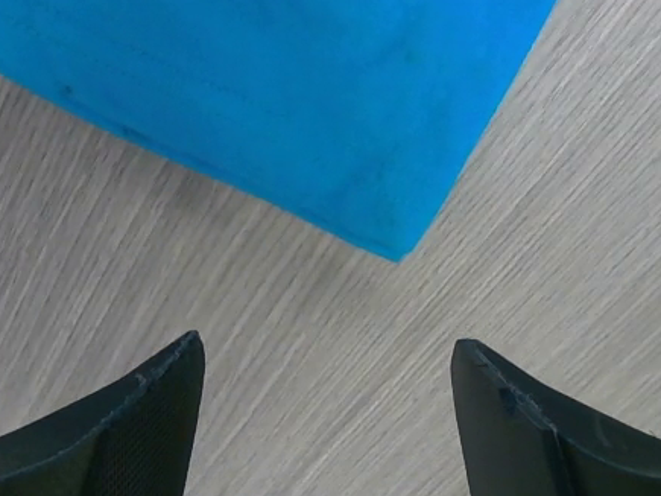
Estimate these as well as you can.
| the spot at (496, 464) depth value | 10.9cm. |
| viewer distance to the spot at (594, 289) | 19.6cm. |
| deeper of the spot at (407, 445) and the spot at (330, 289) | The spot at (407, 445). |
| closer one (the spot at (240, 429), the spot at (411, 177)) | The spot at (411, 177). |
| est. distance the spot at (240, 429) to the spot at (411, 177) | 11.4cm. |
